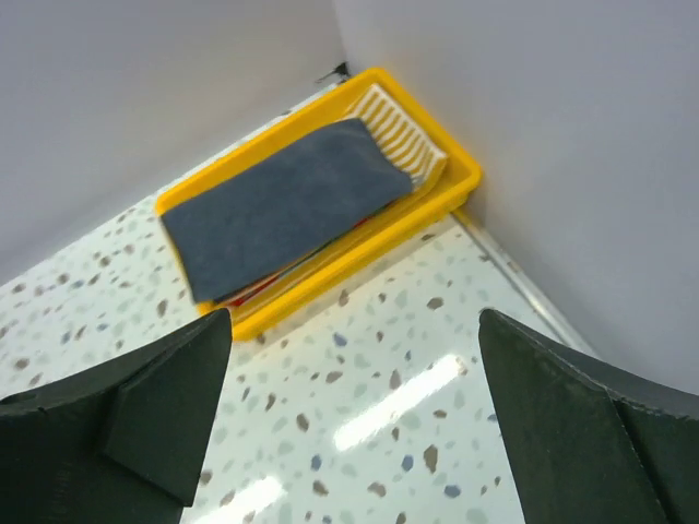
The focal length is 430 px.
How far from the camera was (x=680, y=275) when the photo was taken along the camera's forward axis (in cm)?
32.2

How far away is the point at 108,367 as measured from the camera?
0.09m

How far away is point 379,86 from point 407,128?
84 millimetres

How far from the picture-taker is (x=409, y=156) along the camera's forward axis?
56.3 cm

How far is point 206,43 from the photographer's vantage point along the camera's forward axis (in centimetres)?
58.3

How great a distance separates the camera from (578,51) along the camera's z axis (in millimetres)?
290

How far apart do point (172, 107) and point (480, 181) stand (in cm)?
45.5

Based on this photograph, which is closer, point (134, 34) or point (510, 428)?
point (510, 428)

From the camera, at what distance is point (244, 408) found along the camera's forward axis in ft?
1.67

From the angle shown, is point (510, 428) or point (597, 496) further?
point (510, 428)

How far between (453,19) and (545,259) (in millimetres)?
270

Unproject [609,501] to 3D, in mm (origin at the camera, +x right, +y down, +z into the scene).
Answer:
(44, 41, 74)

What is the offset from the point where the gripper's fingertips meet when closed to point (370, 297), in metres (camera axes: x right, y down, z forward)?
(0.017, 0.018, 0.385)

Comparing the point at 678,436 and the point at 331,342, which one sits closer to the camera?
the point at 678,436

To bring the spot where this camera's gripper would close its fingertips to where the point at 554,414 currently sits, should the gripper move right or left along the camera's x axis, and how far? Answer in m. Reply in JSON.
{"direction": "right", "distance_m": 0.044}

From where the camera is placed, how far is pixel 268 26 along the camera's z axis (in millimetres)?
611

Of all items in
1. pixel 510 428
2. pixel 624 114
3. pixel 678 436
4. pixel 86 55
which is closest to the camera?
pixel 678 436

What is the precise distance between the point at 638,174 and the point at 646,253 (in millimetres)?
74

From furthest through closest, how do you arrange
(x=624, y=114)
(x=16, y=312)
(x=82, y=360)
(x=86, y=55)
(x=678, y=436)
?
(x=16, y=312) → (x=82, y=360) → (x=86, y=55) → (x=624, y=114) → (x=678, y=436)

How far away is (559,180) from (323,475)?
1.256ft

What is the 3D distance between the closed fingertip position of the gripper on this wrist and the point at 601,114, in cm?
26.6

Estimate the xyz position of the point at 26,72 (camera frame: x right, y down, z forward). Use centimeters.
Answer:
(-38.9, -23.0, 49.9)

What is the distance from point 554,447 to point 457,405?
0.39 metres

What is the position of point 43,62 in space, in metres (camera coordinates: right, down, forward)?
(-0.371, -0.243, 0.500)

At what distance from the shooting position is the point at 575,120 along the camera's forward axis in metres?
0.33

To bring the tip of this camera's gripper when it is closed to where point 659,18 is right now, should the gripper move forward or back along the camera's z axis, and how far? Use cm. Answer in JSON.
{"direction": "forward", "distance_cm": 8.2}

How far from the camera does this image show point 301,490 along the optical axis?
46.1cm
